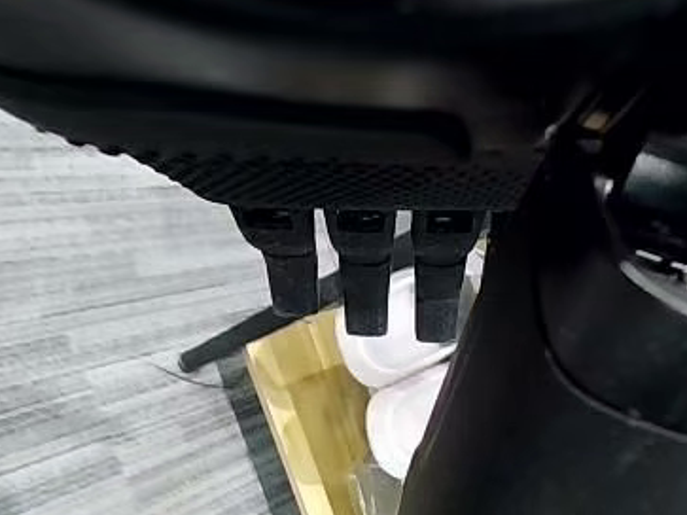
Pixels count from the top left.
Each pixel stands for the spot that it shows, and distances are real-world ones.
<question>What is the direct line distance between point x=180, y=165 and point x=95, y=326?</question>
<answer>0.646 m</answer>
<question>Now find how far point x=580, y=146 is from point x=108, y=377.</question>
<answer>0.681 m</answer>
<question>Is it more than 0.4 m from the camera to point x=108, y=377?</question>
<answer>Yes</answer>
